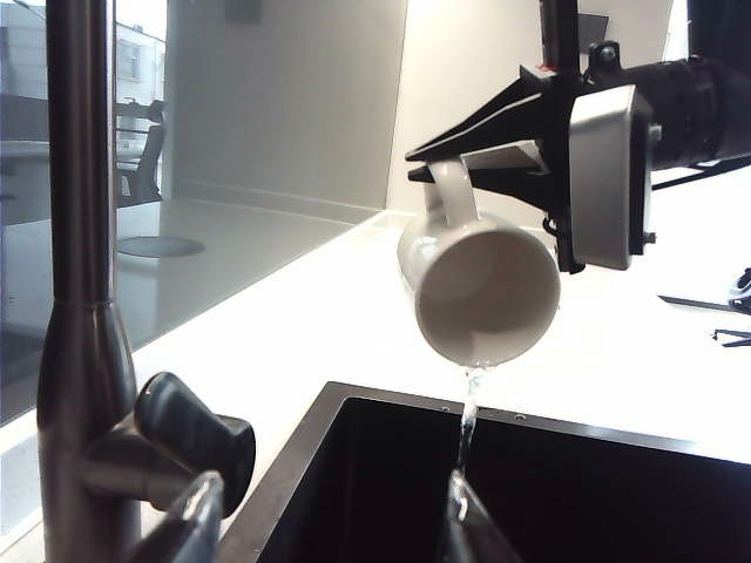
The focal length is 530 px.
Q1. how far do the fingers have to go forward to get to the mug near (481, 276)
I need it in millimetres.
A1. 240

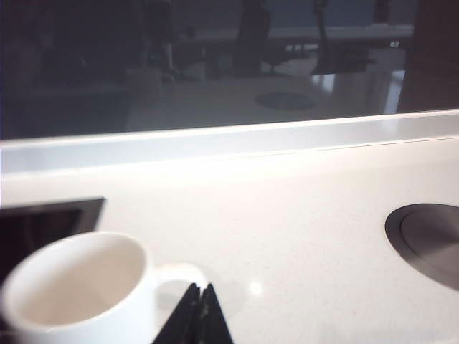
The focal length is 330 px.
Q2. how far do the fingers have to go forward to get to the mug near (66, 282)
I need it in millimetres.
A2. 93

